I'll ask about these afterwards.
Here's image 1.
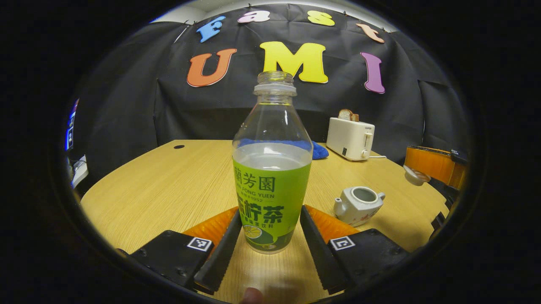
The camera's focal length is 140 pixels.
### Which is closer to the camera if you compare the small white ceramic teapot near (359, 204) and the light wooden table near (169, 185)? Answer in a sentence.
Checking the small white ceramic teapot near (359, 204) against the light wooden table near (169, 185), the one with less depth is the small white ceramic teapot.

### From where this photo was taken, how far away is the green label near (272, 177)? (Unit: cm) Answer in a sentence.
The green label near (272, 177) has a depth from the camera of 9 cm.

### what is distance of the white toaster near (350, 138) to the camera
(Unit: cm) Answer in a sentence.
In camera coordinates, the white toaster near (350, 138) has a depth of 40 cm.

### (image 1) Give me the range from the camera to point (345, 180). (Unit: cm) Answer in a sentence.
Point (345, 180) lies at roughly 30 cm from the camera.

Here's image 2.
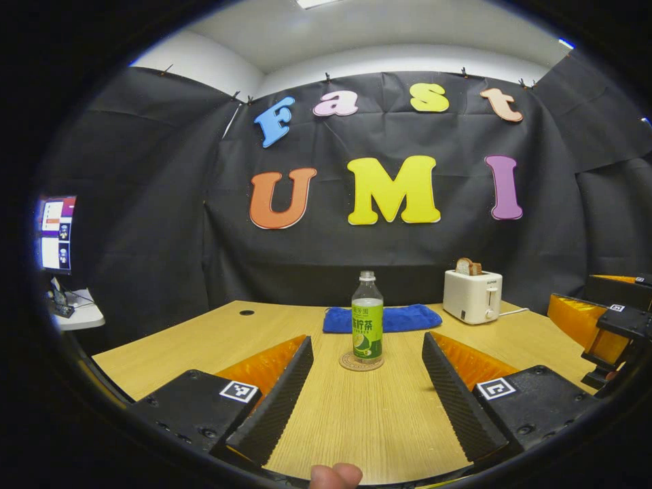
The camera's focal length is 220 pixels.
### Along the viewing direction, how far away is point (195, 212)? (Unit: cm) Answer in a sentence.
Looking through the camera, point (195, 212) is about 82 cm away.

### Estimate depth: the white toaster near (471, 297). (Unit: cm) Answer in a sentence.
The distance between the lens and the white toaster near (471, 297) is 45 cm.

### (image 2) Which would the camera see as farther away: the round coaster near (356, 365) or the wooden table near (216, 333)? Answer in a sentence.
Of the round coaster near (356, 365) and the wooden table near (216, 333), the one with the larger depth is the wooden table.

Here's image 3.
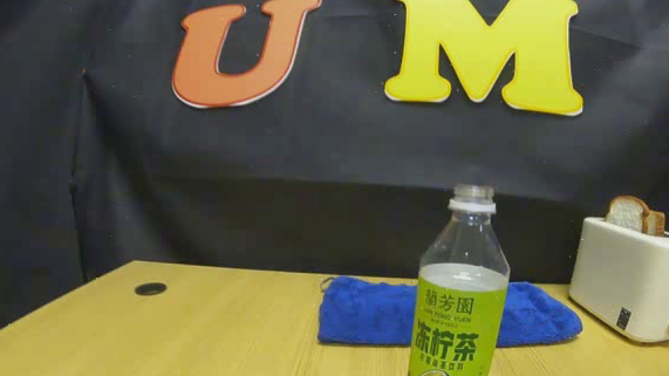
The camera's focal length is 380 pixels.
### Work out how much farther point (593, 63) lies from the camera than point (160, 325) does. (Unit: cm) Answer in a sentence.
The range offset of point (593, 63) beyond point (160, 325) is 13 cm.

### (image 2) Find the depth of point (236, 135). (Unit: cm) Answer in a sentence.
Measured from the camera, point (236, 135) is 97 cm away.

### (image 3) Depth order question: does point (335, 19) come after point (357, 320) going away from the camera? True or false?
True

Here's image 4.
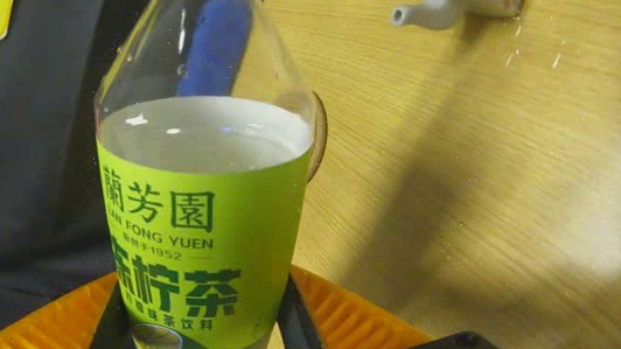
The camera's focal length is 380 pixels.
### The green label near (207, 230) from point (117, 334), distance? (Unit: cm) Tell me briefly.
Straight-line distance, the green label near (207, 230) to point (117, 334): 6 cm.

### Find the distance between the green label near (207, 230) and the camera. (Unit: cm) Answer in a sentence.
The range from the camera to the green label near (207, 230) is 8 cm.

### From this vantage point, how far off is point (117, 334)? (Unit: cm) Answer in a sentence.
The distance from the camera to point (117, 334) is 10 cm.

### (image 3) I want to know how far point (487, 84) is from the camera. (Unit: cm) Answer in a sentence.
Measured from the camera, point (487, 84) is 56 cm away.

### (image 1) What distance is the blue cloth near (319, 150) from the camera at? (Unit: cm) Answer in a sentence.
The distance from the camera to the blue cloth near (319, 150) is 46 cm.

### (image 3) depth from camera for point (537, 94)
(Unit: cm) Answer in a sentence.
The z-distance from the camera to point (537, 94) is 54 cm.

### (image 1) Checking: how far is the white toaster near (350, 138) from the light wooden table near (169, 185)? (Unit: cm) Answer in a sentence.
The light wooden table near (169, 185) lies at a distance from the white toaster near (350, 138) of about 55 cm.

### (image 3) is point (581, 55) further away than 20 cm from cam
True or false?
True

